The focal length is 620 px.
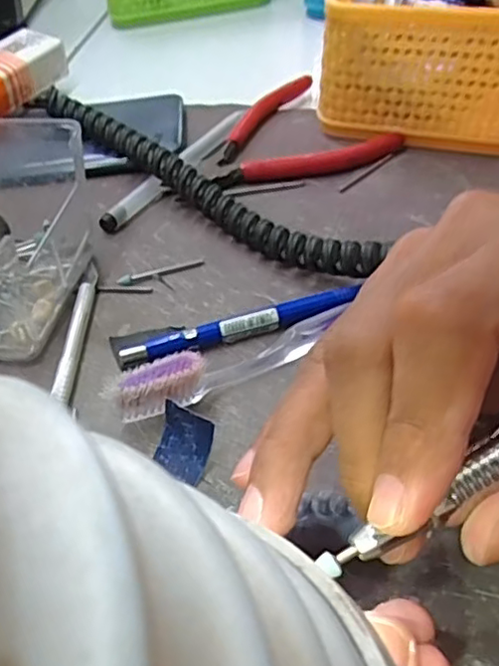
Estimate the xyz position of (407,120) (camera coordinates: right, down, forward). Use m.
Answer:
(0.079, -0.106, 0.371)

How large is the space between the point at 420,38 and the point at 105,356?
8.56 inches

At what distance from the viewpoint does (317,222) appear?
0.333 m

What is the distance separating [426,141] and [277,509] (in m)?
0.281

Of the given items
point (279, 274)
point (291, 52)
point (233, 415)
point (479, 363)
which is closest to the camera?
point (479, 363)

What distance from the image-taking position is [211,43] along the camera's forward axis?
527 millimetres

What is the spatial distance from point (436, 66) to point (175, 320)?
18.4cm

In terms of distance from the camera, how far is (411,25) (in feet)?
1.123

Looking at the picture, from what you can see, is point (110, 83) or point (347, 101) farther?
point (110, 83)

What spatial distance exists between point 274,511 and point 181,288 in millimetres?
172

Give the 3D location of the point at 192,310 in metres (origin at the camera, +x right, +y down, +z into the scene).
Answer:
(-0.027, -0.008, 0.287)

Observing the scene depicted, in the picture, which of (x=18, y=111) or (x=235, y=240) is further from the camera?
(x=18, y=111)

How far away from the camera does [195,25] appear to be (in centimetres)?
52.3

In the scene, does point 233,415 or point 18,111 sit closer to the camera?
point 233,415

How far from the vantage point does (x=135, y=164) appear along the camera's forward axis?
0.362m

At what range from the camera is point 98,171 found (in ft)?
1.227

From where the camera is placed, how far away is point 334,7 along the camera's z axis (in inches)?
13.79

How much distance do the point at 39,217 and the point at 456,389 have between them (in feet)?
0.896

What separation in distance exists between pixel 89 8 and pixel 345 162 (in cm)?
36.1

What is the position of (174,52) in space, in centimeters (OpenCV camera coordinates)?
(-6.4, -21.3, 53.5)

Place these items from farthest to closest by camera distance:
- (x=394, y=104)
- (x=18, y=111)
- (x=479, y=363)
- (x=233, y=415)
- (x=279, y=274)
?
(x=18, y=111)
(x=394, y=104)
(x=279, y=274)
(x=233, y=415)
(x=479, y=363)

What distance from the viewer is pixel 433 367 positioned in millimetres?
129

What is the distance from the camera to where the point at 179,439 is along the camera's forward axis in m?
0.226
